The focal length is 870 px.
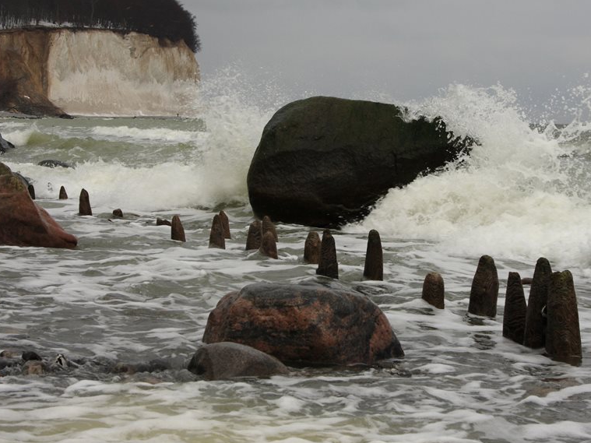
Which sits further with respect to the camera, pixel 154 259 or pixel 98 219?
pixel 98 219

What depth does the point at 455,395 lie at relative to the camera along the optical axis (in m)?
4.74

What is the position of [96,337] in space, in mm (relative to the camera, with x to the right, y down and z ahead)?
(-1299, 759, 5859)

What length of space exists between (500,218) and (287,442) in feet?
26.7

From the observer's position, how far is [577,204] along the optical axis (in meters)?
12.1

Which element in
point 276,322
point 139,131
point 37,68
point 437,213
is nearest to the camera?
point 276,322

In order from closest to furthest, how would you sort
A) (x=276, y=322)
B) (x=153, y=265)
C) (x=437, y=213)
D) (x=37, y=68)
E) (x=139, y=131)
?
(x=276, y=322) → (x=153, y=265) → (x=437, y=213) → (x=139, y=131) → (x=37, y=68)

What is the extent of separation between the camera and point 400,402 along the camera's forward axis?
4.58 meters

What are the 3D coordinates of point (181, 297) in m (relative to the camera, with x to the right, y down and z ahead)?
(-0.92, 0.61, 7.18)

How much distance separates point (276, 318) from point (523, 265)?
4.75m

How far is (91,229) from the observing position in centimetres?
1110

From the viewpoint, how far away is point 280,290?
547 centimetres

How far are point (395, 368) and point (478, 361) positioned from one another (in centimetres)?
59

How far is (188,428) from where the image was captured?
4037mm

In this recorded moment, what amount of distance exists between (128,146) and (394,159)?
17.5 m

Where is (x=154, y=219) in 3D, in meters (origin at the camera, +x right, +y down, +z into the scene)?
(-1.96, -0.03, 12.35)

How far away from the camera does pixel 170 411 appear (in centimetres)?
428

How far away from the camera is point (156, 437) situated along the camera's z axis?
3.92m

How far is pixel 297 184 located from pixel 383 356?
6.99 m

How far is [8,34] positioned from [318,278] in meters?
79.7

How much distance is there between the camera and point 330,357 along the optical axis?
5257mm

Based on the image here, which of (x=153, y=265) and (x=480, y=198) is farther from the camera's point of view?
(x=480, y=198)
